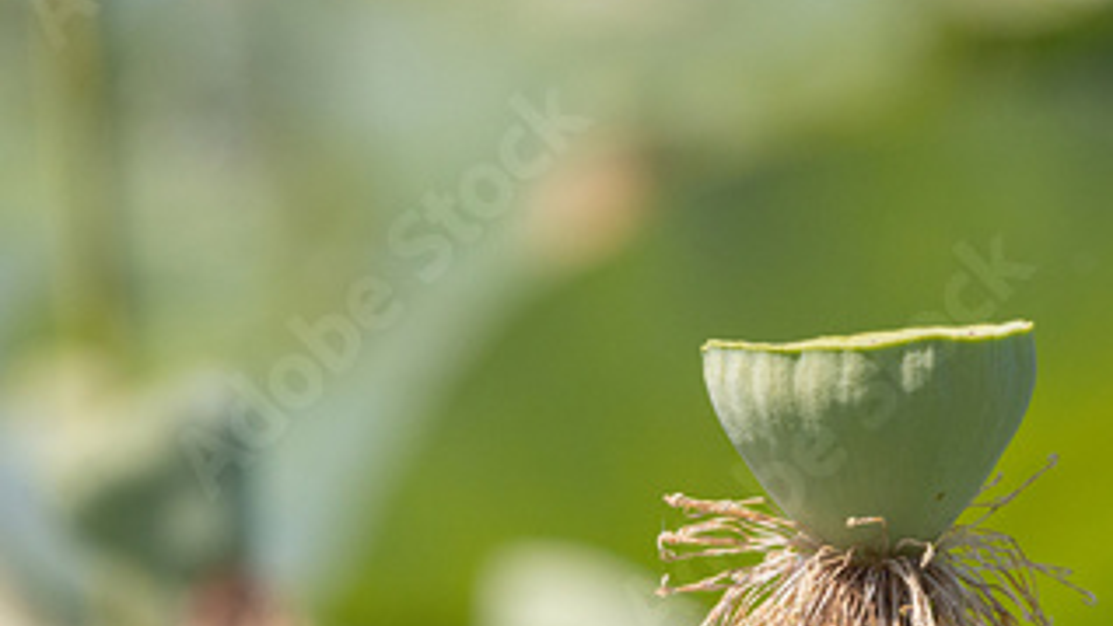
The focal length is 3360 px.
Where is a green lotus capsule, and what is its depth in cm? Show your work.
Position in the image: (876, 424)
Edges: (729, 435), (1023, 410)
Apparent size = √((1023 - 729)² + (435 - 410)²) = 295 px
Actual size ≈ 6.7 cm
Distance from the camera = focal length · actual size / apparent size = 3360 · 6.7 / 295 = 76.3 cm
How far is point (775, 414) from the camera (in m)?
0.763
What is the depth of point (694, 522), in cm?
83.0
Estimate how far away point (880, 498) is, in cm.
77.8
